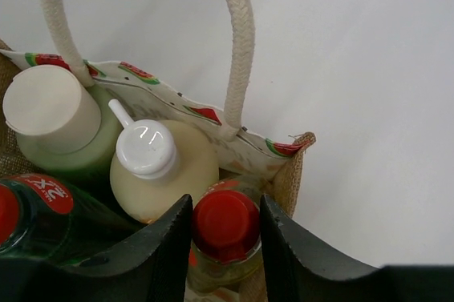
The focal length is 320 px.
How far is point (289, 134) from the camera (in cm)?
34.7
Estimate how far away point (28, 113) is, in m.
0.182
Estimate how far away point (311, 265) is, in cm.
7.2
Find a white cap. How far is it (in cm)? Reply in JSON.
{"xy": [50, 111], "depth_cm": 18.2}
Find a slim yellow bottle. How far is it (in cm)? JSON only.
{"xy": [226, 229], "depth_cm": 12.2}
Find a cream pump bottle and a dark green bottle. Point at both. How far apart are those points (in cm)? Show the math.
Cream pump bottle: pixel (155, 164), depth ~ 16.4 cm
Dark green bottle: pixel (54, 219), depth ~ 15.5 cm
Gap in the image plane ~ 5.6 cm
Depth gap = 16.4 - 15.5 = 0.9 cm
Total distance = sqrt(gap in the image plane**2 + depth gap**2) = sqrt(5.6**2 + 0.9**2) = 5.7 cm
